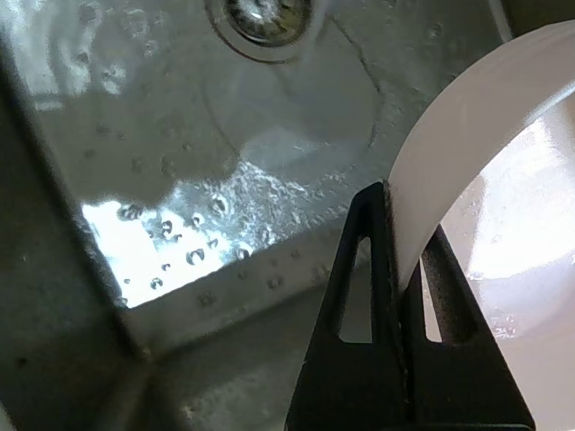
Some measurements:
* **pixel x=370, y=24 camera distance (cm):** 48
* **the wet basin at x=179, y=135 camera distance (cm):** 46
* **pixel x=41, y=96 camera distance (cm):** 43
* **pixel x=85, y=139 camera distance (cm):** 44
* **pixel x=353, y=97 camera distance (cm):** 48
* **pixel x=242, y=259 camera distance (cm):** 46
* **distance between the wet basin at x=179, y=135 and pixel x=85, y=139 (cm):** 8
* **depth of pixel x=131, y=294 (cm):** 45
